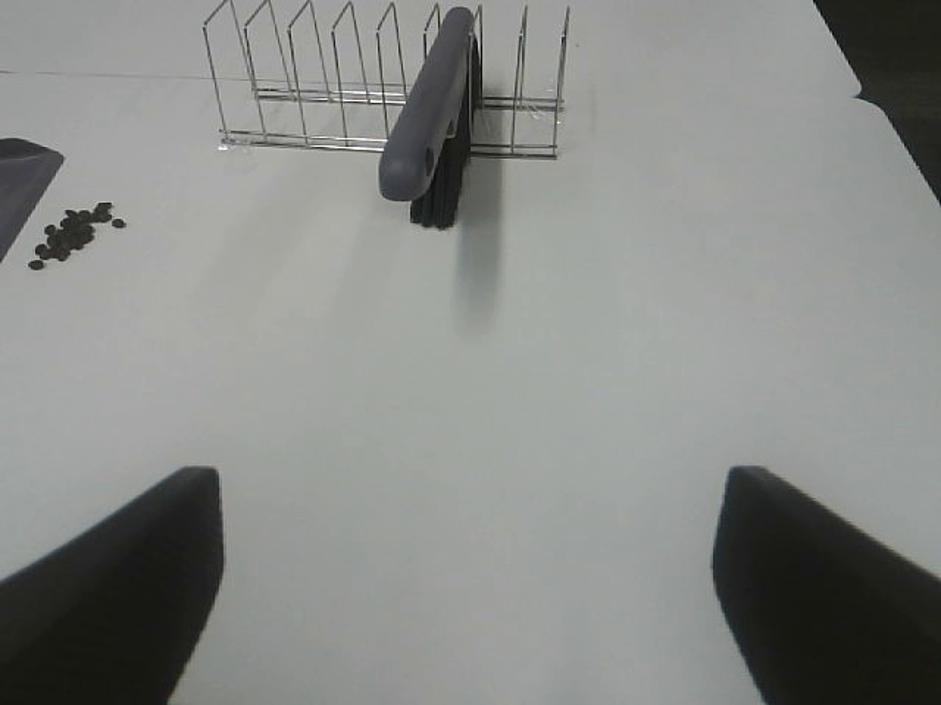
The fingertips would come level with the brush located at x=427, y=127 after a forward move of 0.351 m.
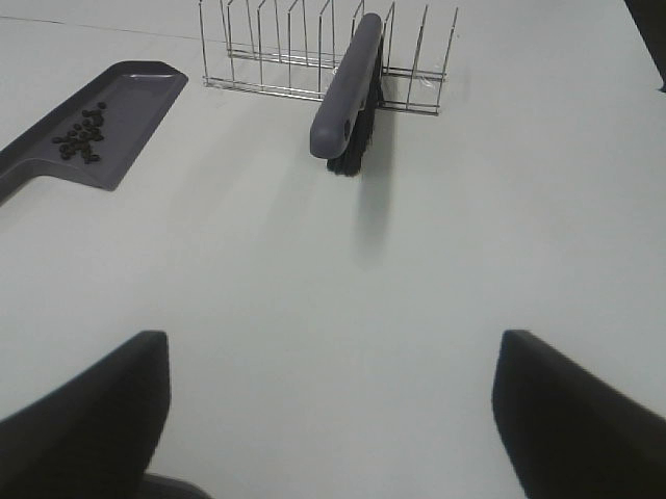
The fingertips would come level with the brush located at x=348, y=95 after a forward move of 0.326 m.
